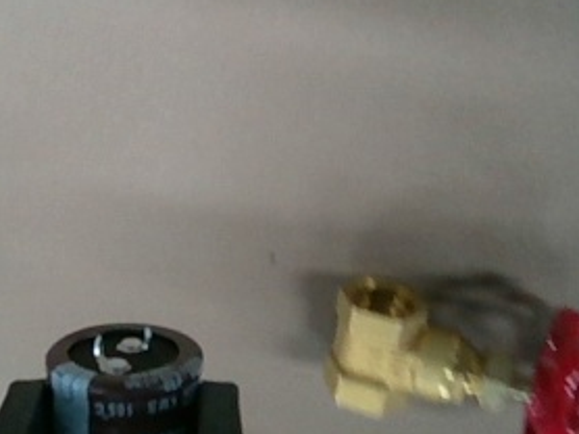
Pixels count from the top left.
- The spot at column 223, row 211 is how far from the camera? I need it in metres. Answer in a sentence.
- The spot at column 223, row 211 is at a depth of 0.255 metres.
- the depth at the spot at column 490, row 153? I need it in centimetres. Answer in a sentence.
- In this image, the depth of the spot at column 490, row 153 is roughly 24.7 centimetres.
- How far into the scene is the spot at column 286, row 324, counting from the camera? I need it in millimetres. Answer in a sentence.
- The spot at column 286, row 324 lies at roughly 271 millimetres from the camera.
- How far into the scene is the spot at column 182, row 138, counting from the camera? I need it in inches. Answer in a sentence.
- From where the picture was taken, the spot at column 182, row 138 is about 9.7 inches away.
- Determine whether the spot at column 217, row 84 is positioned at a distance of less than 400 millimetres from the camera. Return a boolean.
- True
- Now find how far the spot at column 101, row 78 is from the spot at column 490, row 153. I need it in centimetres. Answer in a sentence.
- The distance of the spot at column 490, row 153 from the spot at column 101, row 78 is about 11.8 centimetres.
